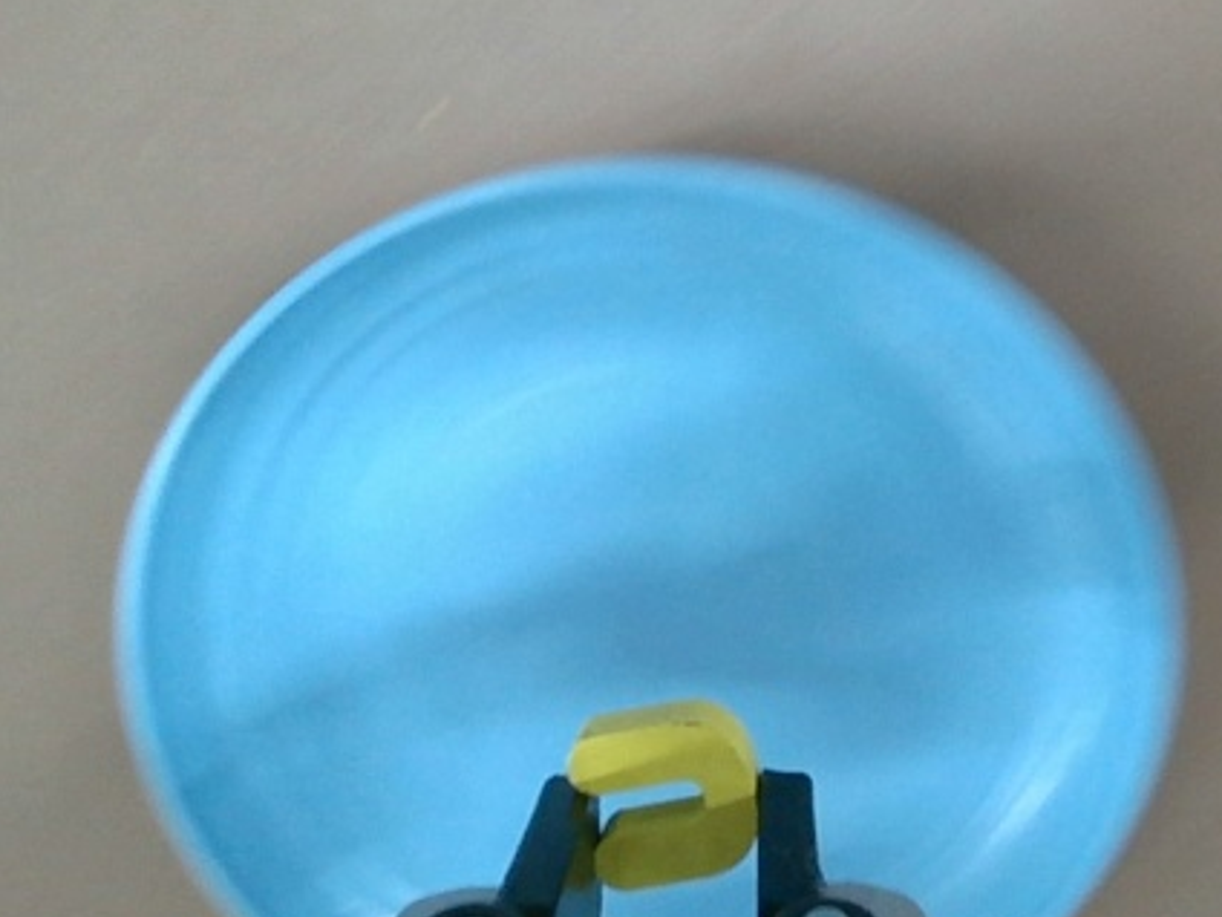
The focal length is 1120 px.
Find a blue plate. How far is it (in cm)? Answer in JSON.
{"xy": [609, 433], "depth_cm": 21.6}
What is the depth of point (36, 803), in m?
0.24
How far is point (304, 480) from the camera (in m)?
0.21
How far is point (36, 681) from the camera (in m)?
0.23
